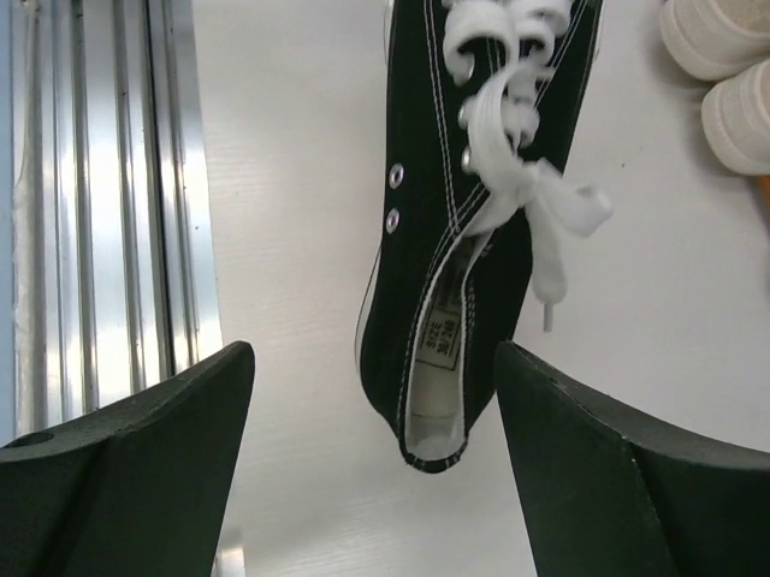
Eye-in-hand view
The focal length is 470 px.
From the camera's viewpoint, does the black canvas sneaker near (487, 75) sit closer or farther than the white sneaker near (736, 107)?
Closer

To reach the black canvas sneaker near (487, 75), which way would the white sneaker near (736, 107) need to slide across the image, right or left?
Left

